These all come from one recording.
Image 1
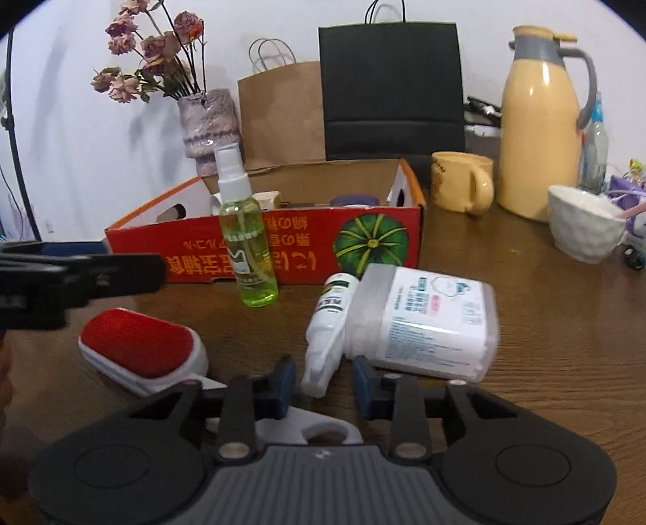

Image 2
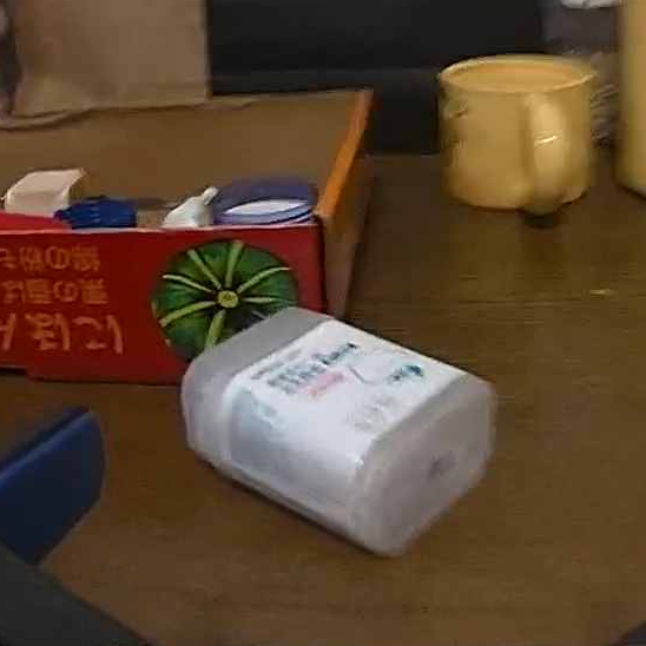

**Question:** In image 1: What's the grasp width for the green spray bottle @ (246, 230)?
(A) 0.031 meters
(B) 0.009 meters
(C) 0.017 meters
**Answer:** (A) 0.031 meters

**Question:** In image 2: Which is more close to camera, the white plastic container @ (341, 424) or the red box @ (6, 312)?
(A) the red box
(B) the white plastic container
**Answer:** (B) the white plastic container

